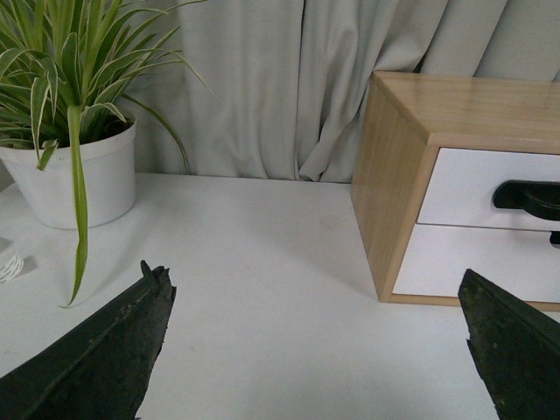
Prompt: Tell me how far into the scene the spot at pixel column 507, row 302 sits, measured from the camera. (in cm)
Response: 8.2

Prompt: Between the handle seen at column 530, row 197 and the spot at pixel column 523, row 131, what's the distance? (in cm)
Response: 5.9

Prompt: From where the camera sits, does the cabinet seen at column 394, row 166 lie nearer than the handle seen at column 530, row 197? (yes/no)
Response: no

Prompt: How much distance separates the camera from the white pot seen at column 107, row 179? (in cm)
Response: 47.4

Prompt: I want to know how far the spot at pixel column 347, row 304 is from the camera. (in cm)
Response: 41.0

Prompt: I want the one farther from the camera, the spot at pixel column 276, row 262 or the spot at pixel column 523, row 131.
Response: spot at pixel column 276, row 262

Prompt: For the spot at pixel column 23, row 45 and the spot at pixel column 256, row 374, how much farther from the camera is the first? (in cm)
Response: 5.8

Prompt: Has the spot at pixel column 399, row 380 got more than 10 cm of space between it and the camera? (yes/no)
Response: yes

